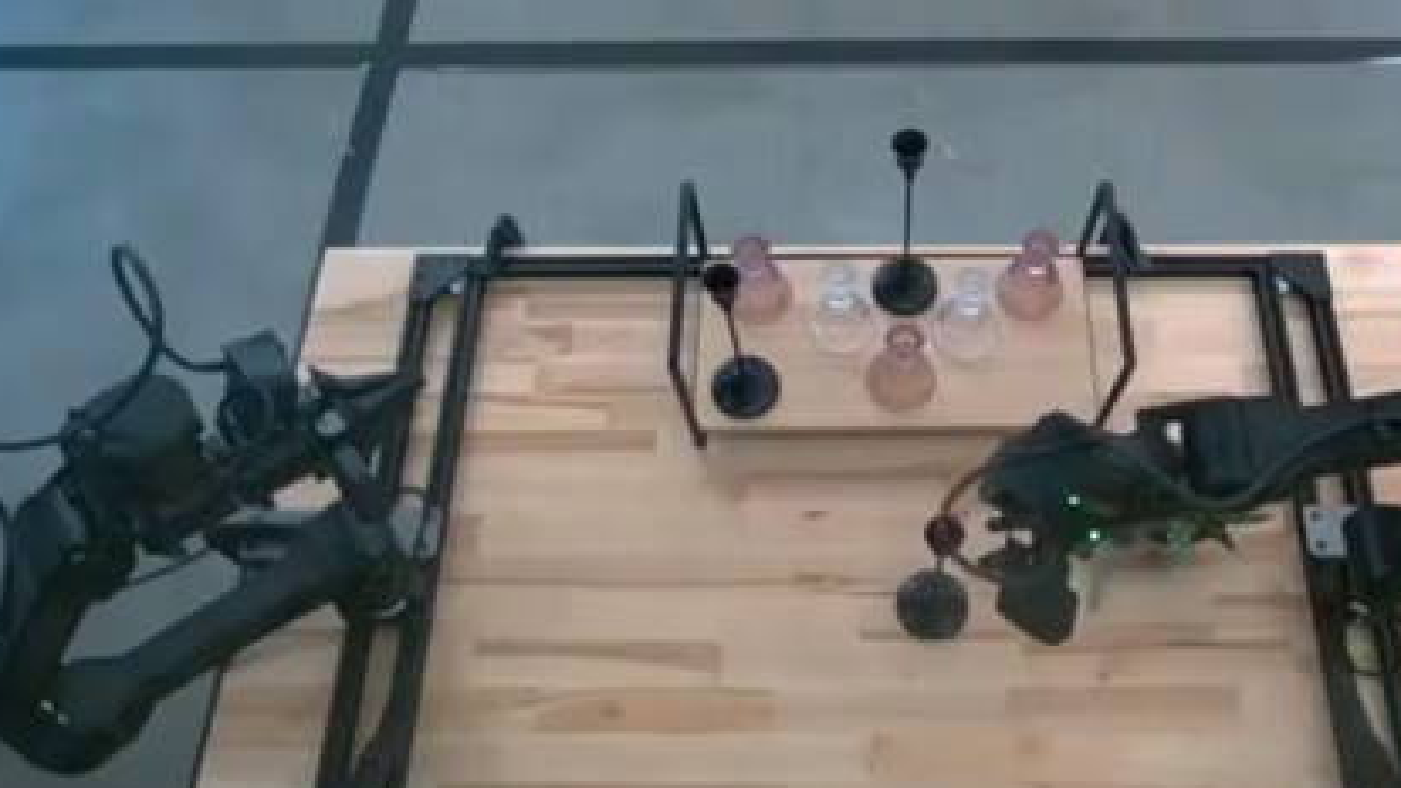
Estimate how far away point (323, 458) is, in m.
0.784
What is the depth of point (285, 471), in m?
0.768
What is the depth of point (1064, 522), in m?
0.815
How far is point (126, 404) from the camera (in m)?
0.674
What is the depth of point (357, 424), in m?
0.776
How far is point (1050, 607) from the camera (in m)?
0.804
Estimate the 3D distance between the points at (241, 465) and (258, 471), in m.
0.014
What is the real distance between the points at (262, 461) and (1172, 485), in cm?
63.0
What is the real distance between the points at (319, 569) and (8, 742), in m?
0.241
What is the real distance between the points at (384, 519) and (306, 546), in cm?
19.2
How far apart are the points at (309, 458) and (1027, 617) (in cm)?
53.5
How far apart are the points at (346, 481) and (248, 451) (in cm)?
7.4
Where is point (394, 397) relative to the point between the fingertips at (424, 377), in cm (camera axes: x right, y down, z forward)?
-1.2, 1.6, -2.9
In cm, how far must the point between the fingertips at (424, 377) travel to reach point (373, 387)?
3.9
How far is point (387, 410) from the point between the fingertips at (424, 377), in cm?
4.2
